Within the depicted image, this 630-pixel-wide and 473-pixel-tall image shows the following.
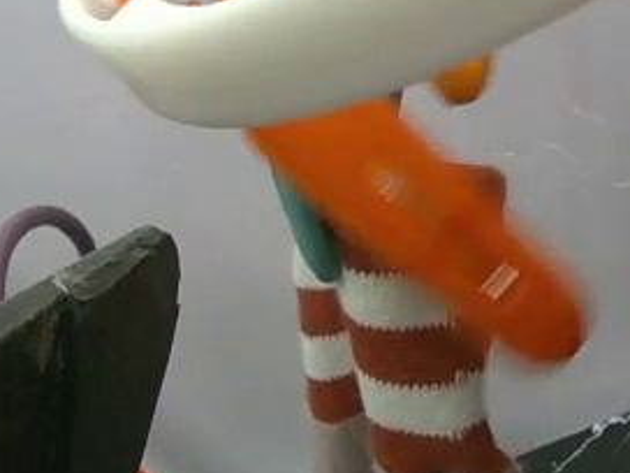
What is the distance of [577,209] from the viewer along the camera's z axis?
2.231 feet

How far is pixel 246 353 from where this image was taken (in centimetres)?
84.9

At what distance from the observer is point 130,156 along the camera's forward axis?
778 mm

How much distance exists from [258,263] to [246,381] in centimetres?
12.4

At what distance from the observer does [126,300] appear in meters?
0.132

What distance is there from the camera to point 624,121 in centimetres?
63.6

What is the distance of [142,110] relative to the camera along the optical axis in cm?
75.2

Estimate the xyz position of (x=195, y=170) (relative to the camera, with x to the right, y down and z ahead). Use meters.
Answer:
(-0.085, -0.050, 0.765)

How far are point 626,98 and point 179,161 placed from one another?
0.332 m

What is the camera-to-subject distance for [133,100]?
2.462 feet

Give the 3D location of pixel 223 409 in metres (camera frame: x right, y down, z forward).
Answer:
(-0.073, 0.144, 0.894)

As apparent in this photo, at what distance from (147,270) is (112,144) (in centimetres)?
65.5

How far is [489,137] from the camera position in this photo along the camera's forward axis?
2.207ft
